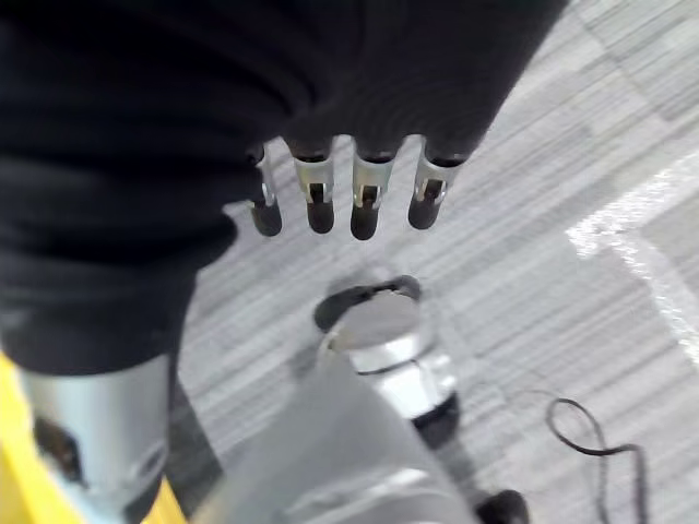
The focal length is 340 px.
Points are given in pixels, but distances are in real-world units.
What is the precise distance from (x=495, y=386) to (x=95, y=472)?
0.61 meters

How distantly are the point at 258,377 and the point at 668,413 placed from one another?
0.68 metres

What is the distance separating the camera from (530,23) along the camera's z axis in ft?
0.20

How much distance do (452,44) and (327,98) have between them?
0.03 metres

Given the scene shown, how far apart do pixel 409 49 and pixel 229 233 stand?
0.157 ft

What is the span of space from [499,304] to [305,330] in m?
0.33

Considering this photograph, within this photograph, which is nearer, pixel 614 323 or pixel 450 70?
pixel 450 70

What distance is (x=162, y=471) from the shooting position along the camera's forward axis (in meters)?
0.10

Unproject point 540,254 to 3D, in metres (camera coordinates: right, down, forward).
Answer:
(0.349, -0.040, 0.581)

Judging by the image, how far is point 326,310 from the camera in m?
0.60

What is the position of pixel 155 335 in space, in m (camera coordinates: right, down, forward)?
(-0.039, 0.013, 0.076)

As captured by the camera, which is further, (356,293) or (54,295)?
(356,293)

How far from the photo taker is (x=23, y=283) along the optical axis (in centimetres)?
6.1

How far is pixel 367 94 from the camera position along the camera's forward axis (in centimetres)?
7.8

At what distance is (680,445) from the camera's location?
547mm

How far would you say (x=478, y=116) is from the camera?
3.68 inches

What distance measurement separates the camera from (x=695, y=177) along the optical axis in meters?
0.57

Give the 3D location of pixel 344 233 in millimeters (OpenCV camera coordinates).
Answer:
(21, -80, 603)

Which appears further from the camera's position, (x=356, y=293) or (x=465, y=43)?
(x=356, y=293)

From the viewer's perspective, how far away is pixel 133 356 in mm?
76

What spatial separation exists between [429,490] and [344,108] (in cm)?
15.8
